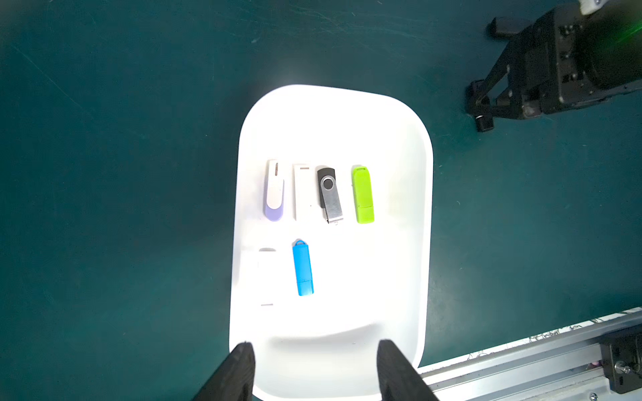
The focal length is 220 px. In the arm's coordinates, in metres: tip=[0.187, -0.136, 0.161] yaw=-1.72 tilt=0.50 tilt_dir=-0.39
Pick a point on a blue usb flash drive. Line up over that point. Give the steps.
Blue usb flash drive: pixel (299, 249)
Spot straight below the gripper: (300, 263)
Offset right in the picture ≈ -0.001 m
Offset up in the picture ≈ 0.013 m
Picture right, in the arm's axes = (cos(yaw), sin(yaw)) = (cos(-1.72), sin(-1.72)) = (-0.149, -0.989)
Picture up, in the arm's axes = (-sin(yaw), cos(yaw)) = (0.989, -0.149)
Move = offset right × picture right + offset up × picture up = -0.001 × (-0.149, -0.989) + 0.013 × (0.989, -0.149) = (0.013, -0.001) m
Target = tip + move = (0.187, -0.136) + (0.013, -0.001) = (0.200, -0.137) m
Distance to move = √(0.013² + (-0.001)²) = 0.013 m
Lined up to begin with (within 0.02 m)? 0.013 < 0.02, so yes
